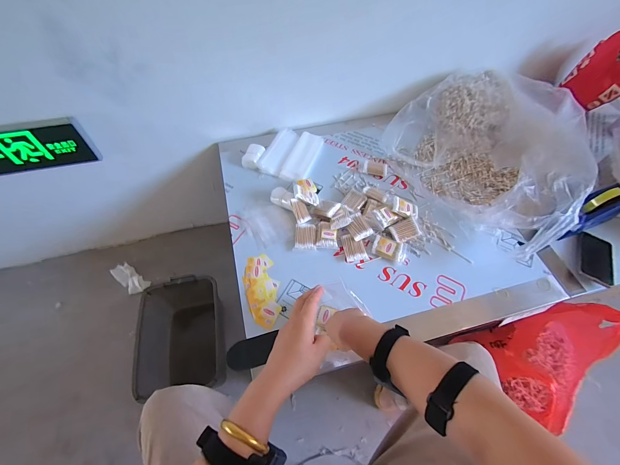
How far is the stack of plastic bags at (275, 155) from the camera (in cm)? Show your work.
Opposite edges: (289, 128), (265, 173)
Real size ~ 16.4 cm
Apparent size = sqrt((289 - 265)**2 + (173 - 128)**2) = 51 px
Focal length ~ 290 px
Distance = focal length * real size / apparent size = 290 * 16.4 / 51 = 93.3 cm
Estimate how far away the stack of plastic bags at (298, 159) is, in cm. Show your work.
Opposite edges: (315, 134), (289, 180)
Real size ~ 17.1 cm
Apparent size = sqrt((315 - 289)**2 + (180 - 134)**2) = 53 px
Distance = focal length * real size / apparent size = 290 * 17.1 / 53 = 93.6 cm
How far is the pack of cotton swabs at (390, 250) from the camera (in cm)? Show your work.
Opposite edges: (372, 242), (406, 255)
Real size ~ 9.6 cm
Apparent size = sqrt((406 - 372)**2 + (255 - 242)**2) = 36 px
Distance = focal length * real size / apparent size = 290 * 9.6 / 36 = 77.3 cm
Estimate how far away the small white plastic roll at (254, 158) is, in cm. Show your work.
Opposite edges: (257, 144), (246, 168)
Real size ~ 8.6 cm
Apparent size = sqrt((257 - 246)**2 + (168 - 144)**2) = 26 px
Distance = focal length * real size / apparent size = 290 * 8.6 / 26 = 95.9 cm
